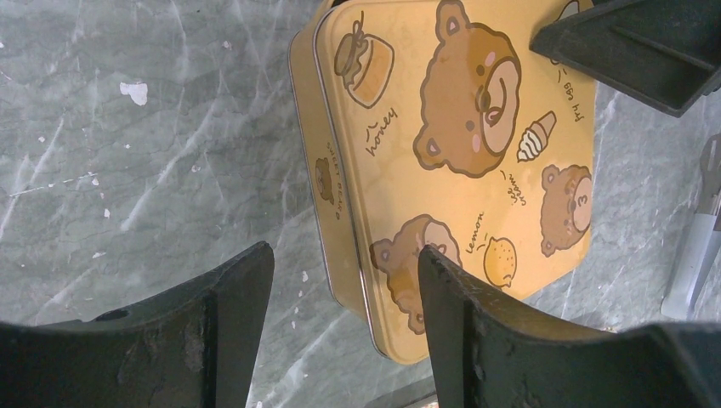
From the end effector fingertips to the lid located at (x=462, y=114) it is 10.0 centimetres.
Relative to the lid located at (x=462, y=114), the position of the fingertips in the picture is lower.
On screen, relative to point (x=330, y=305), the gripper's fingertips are higher.
